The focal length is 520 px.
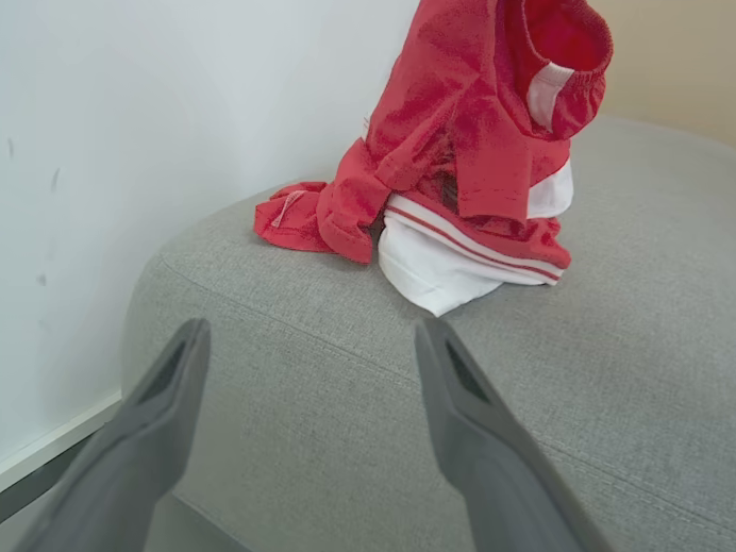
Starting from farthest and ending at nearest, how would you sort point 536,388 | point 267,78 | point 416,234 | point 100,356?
point 267,78 → point 100,356 → point 416,234 → point 536,388

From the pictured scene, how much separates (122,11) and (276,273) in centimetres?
30.3

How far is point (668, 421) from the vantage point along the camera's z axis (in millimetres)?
304

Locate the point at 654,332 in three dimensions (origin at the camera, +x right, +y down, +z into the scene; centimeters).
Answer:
(19.5, 3.9, 36.4)

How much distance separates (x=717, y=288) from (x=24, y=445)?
2.193 feet

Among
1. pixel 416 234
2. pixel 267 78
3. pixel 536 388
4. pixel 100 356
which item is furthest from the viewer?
pixel 267 78

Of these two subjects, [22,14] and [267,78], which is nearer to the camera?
[22,14]

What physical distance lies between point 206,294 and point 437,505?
8.75 inches

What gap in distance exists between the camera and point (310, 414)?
34.1 centimetres

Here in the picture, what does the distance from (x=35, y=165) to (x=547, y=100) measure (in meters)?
0.42

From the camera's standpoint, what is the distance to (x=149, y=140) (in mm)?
537

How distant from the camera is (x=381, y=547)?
0.33 metres

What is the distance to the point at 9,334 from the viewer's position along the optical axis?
1.470 feet

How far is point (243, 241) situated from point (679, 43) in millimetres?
1241

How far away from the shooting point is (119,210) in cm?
52.6

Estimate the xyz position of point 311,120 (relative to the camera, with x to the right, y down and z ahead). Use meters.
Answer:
(-0.086, -0.235, 0.787)

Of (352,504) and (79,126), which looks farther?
(79,126)

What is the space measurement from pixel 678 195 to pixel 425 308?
0.41 metres

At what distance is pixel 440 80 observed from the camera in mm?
364

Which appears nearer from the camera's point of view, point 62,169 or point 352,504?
point 352,504

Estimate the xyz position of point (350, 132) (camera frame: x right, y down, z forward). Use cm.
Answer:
(-3.1, -24.8, 90.7)

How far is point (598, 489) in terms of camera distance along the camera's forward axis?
0.941ft

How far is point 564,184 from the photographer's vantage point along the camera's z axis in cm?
40.6
